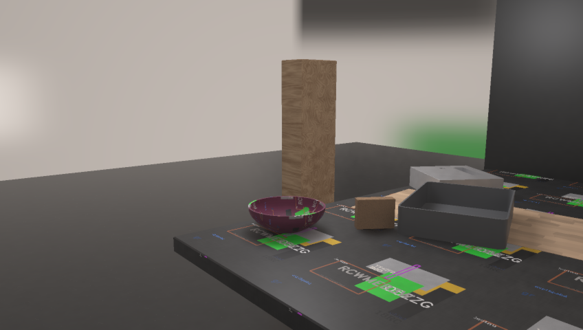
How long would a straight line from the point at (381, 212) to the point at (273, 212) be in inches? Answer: approx. 8.5 in
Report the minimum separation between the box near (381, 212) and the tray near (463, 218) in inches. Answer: approx. 0.4 in
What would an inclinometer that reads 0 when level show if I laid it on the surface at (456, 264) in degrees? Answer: approx. 0°
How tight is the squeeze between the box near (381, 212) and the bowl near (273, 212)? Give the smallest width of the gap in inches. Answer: approx. 2.3 in
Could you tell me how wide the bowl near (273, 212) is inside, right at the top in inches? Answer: approx. 5.6 in
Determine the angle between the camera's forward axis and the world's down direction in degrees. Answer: approx. 80°
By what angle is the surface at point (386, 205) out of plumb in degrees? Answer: approx. 0°
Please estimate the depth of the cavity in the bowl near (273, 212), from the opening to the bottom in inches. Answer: approx. 1.6 in
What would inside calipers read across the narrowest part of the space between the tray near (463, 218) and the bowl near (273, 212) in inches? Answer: approx. 5.3 in
